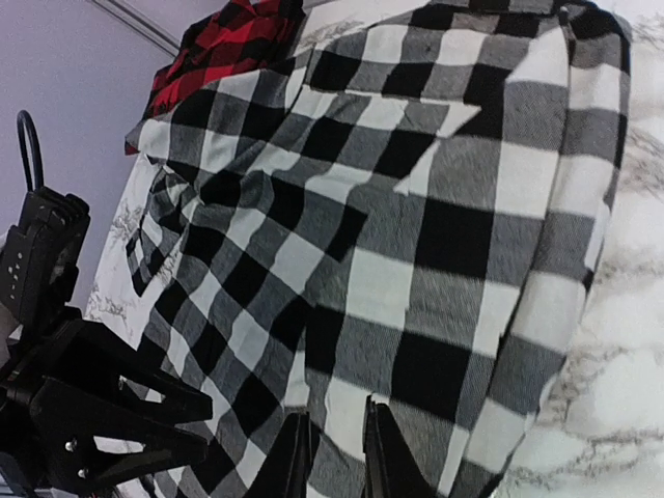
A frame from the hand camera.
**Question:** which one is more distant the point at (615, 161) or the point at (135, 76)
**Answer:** The point at (135, 76).

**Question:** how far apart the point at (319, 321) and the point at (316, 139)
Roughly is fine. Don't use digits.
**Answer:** Seventeen centimetres.

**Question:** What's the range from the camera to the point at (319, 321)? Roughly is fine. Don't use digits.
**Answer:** Twenty-two centimetres.

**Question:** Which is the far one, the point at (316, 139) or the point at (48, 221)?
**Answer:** The point at (316, 139).

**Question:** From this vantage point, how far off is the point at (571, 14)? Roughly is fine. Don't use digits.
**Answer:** Eighteen centimetres.

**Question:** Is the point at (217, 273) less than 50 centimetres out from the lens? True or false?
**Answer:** True.

